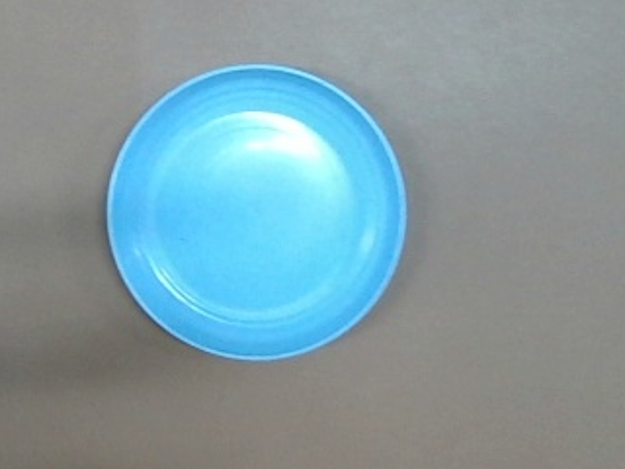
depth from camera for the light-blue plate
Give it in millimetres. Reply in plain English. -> About 518 millimeters from the camera.
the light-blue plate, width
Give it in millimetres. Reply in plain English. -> 199 millimeters
